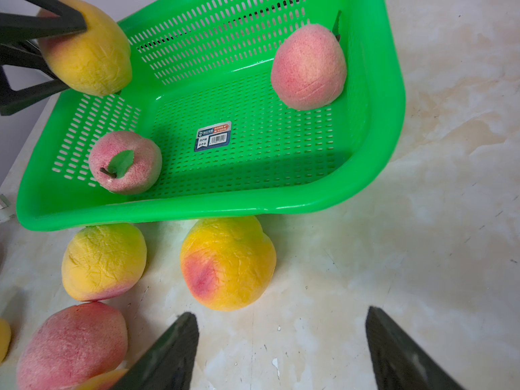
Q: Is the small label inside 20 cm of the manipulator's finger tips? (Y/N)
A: N.
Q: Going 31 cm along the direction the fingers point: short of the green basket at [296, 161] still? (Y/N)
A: N.
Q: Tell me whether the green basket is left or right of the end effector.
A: Right.
